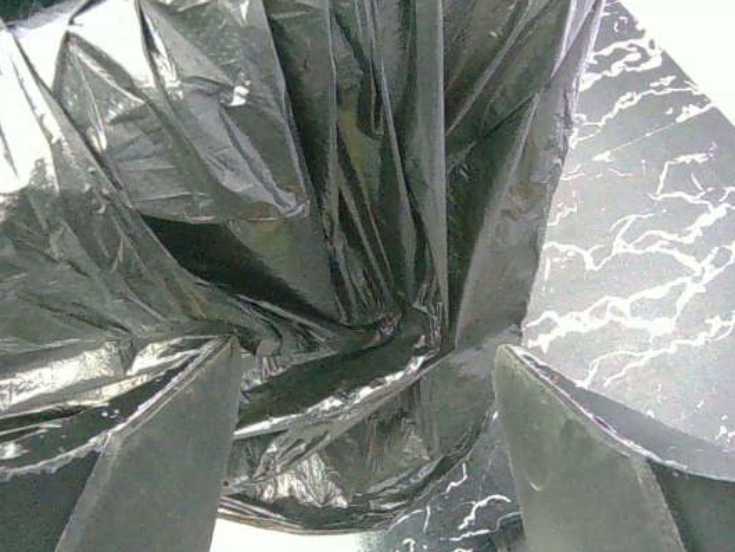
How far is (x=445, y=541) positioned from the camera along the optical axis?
14.34 inches

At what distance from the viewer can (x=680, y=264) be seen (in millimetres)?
445

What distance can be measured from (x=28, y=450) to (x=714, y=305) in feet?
1.579

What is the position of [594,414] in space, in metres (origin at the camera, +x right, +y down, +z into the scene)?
(0.039, 0.024, 0.093)

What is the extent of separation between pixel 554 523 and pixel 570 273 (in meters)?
0.368

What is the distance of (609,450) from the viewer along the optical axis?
0.078m

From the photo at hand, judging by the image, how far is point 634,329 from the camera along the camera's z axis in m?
0.423

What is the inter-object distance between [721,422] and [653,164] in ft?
0.740

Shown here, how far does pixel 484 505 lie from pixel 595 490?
32.1cm

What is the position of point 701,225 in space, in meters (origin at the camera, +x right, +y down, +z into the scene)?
(0.284, -0.043, 0.459)

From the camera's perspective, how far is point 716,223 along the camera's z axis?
459mm

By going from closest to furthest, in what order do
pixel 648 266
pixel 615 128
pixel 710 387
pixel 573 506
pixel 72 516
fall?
pixel 72 516
pixel 573 506
pixel 710 387
pixel 648 266
pixel 615 128

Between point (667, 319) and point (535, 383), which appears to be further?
point (667, 319)

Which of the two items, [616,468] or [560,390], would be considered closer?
[616,468]

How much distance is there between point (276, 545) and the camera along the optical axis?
14.27 inches

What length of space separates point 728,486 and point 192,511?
0.309ft

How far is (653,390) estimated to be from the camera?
40.4 cm

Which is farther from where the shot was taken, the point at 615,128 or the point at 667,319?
the point at 615,128

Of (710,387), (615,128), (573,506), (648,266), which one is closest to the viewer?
(573,506)

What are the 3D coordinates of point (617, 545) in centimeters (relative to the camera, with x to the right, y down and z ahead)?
(3.5, 3.8, 7.5)

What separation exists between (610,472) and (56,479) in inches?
2.88

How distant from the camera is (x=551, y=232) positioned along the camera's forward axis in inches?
18.00

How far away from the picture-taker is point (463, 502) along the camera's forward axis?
374 mm
